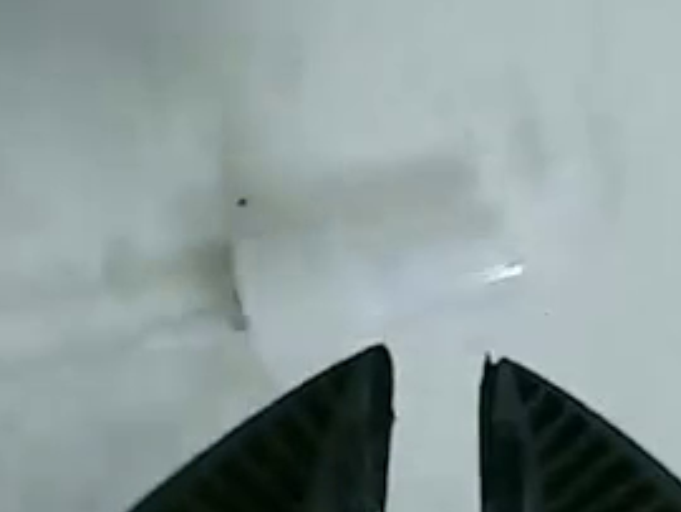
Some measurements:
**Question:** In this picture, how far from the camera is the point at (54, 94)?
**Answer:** Maybe 18 cm.

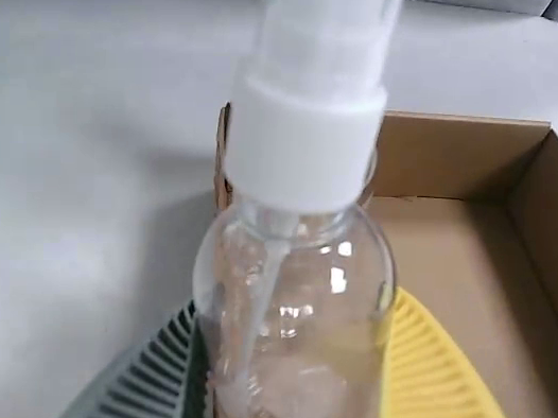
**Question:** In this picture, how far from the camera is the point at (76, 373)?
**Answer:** Maybe 17 cm.

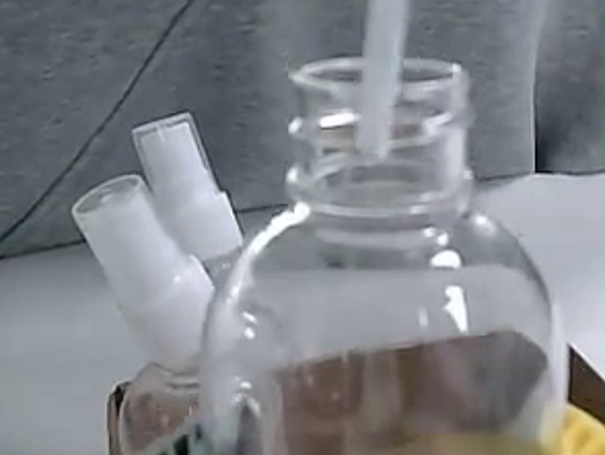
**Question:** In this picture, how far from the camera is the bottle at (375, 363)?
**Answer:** Maybe 9 cm.

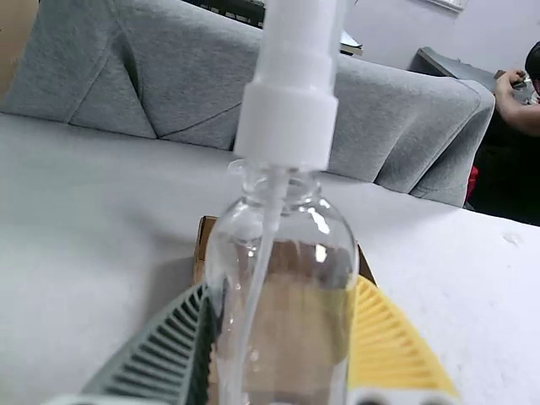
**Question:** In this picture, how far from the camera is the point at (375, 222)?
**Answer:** Maybe 45 cm.

